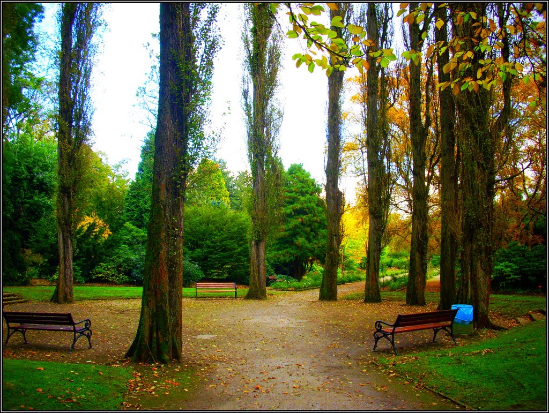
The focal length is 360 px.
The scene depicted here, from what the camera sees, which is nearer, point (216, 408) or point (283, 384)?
point (216, 408)

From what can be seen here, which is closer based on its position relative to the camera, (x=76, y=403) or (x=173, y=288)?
(x=76, y=403)

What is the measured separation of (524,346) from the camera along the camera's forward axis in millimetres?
6520

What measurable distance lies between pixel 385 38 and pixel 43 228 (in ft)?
70.2

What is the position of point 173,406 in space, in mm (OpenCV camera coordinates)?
(-1316, 2618, 4715)

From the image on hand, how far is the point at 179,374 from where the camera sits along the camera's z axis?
20.1 feet

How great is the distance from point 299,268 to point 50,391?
26.0m

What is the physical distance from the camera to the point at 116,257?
2356 centimetres

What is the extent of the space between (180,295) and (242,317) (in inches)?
203

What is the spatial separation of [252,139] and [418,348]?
12337 mm

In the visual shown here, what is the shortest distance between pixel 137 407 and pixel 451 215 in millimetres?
9645

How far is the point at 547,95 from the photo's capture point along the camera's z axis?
441 cm

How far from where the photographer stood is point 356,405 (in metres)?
4.69

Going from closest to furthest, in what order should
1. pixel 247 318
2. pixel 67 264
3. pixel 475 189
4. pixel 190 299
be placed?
pixel 475 189 < pixel 247 318 < pixel 67 264 < pixel 190 299

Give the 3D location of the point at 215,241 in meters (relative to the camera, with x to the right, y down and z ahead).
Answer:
(-4.07, 2.42, 24.98)

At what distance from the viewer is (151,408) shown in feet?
15.1

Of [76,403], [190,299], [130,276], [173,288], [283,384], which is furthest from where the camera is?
[130,276]

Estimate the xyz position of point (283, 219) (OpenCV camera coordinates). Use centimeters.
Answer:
(74, 106, 2838)

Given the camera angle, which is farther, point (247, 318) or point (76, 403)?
point (247, 318)

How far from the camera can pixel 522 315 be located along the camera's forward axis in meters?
11.2

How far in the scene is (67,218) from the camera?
14.3m

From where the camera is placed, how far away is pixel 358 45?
14.0ft

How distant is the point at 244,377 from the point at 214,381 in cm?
49
